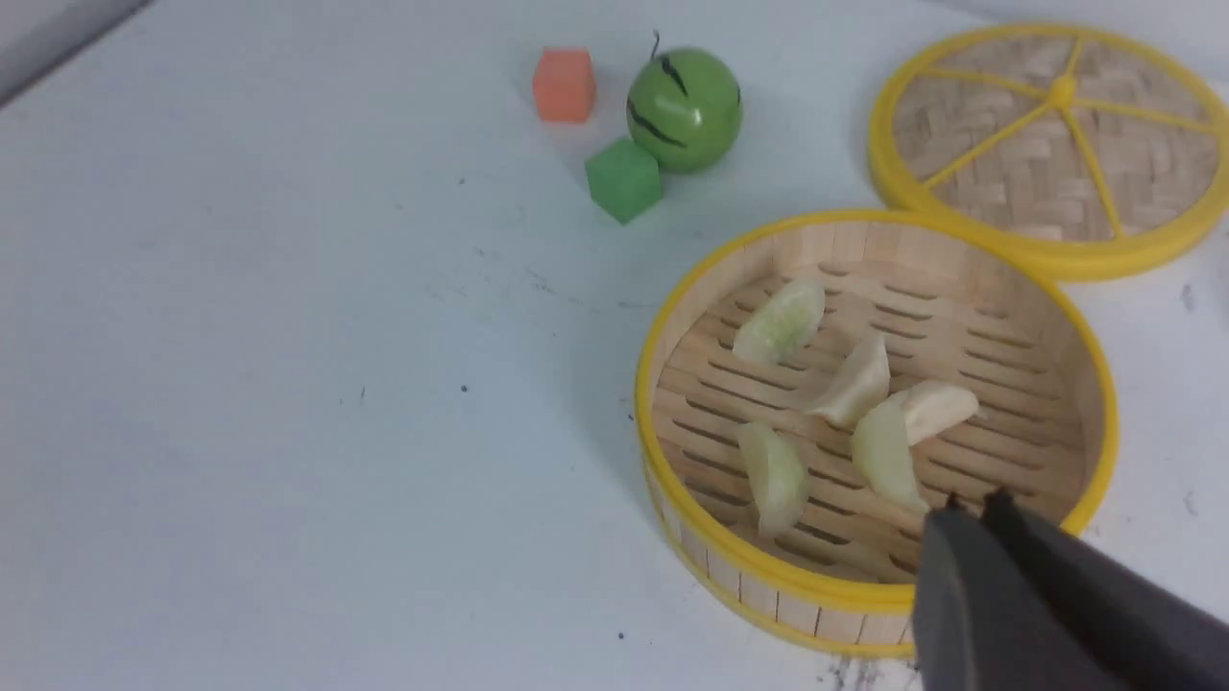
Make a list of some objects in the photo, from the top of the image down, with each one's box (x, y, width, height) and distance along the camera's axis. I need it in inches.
woven bamboo steamer lid: [869, 24, 360, 257], 20.6 in
orange block: [533, 48, 63, 75], 24.4 in
green toy watermelon: [626, 48, 116, 124], 21.3 in
green block: [585, 137, 78, 88], 22.0 in
yellow bamboo steamer basket: [636, 210, 482, 446], 18.7 in
white dumpling: [733, 277, 93, 89], 18.2 in
white dumpling: [803, 331, 88, 97], 16.9 in
white dumpling: [889, 380, 90, 66], 16.3 in
white dumpling: [851, 400, 78, 112], 15.9 in
white dumpling: [736, 421, 73, 117], 15.9 in

